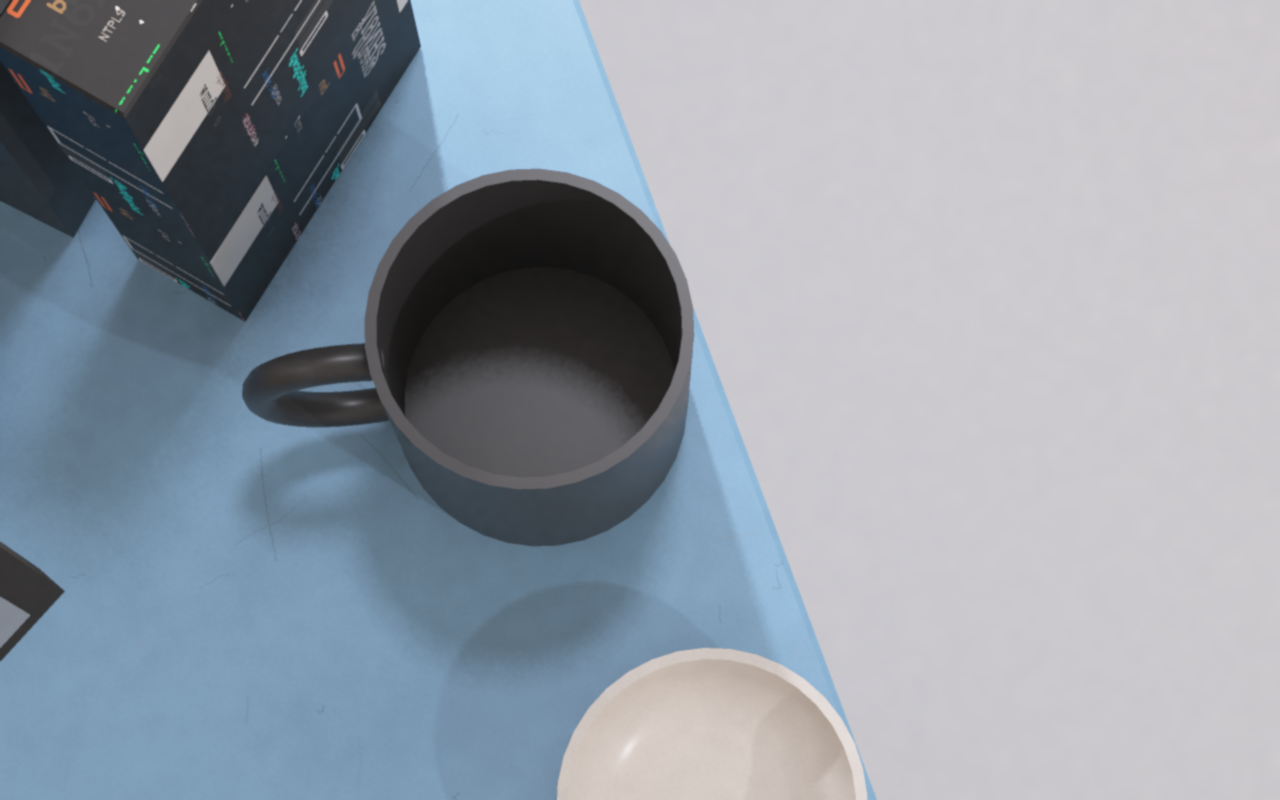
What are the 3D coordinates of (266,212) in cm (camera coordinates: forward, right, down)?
(74.0, -10.2, -5.1)

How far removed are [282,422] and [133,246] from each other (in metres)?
0.073

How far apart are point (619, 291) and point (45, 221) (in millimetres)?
167

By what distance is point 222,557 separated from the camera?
76.7 cm

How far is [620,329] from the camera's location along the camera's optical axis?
0.777 meters

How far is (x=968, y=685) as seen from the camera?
1615 mm

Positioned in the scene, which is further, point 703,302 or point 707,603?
point 703,302

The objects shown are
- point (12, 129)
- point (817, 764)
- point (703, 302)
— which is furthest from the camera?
point (703, 302)

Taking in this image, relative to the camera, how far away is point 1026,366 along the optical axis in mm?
1656

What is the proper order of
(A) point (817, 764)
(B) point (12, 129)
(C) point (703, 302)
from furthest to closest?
(C) point (703, 302) → (A) point (817, 764) → (B) point (12, 129)

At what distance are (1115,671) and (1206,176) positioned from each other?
0.314m

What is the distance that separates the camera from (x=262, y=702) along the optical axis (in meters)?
0.758

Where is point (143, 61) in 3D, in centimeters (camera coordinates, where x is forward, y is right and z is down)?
(59.8, -10.9, -7.5)

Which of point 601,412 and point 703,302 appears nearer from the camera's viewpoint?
point 601,412

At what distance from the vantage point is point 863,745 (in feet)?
5.273

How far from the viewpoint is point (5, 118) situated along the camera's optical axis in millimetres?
691

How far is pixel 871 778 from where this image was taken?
1603mm

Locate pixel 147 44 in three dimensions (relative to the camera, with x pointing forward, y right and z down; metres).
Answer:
(0.599, -0.109, -0.078)

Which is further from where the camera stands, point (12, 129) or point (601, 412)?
point (601, 412)

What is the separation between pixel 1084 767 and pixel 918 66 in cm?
44.4

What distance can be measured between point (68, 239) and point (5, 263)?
0.019 m

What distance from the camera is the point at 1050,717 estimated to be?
5.285ft

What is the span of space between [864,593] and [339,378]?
0.960m
